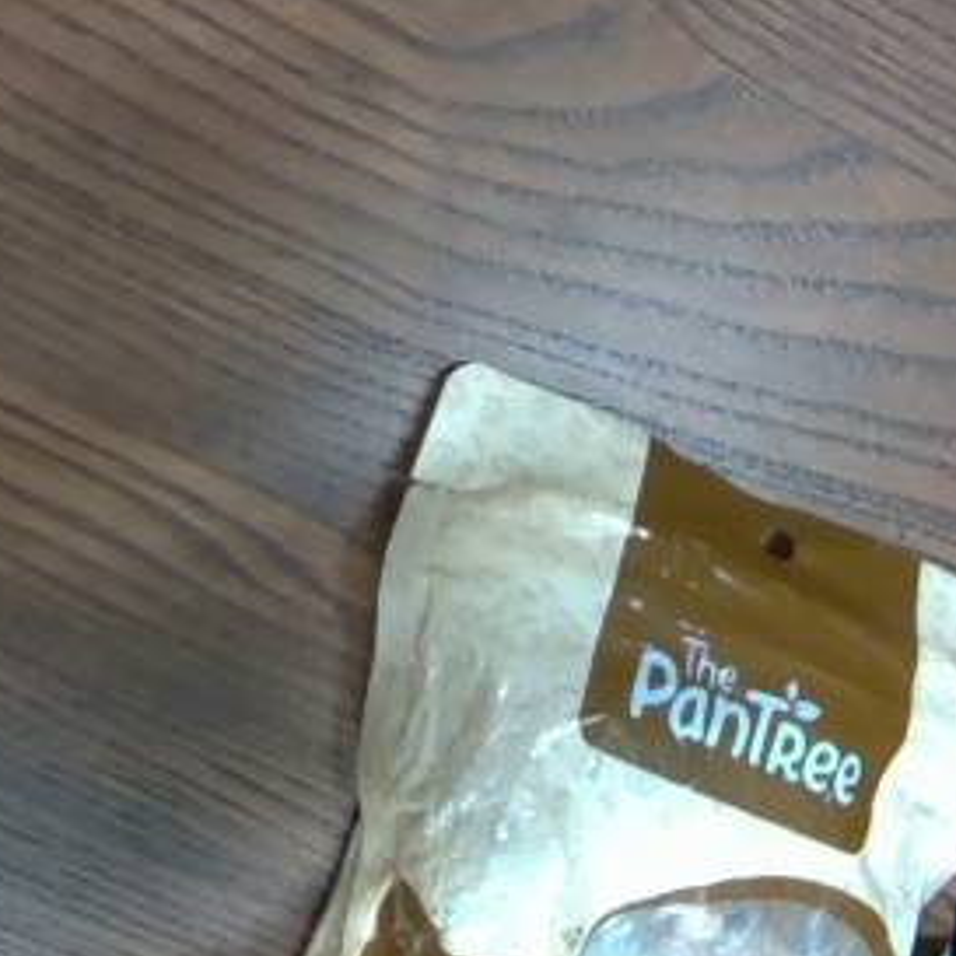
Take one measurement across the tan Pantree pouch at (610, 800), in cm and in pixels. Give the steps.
Real size ≈ 12.3 cm
Edges: (361, 735), (937, 886)
Size in the image = √((937 − 361)² + (886 − 735)²) = 595 px
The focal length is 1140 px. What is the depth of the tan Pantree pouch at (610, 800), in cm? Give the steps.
Depth = focal length × real size / size in the image = 1140 × 12.3 / 595 = 23.6 cm
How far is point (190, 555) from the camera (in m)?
0.234
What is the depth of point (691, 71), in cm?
23.6
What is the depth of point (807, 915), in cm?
22.2
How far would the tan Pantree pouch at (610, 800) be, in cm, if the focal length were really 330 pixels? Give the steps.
Depth = focal length × real size / size in the image = 330 × 12.3 / 595 = 6.8 cm
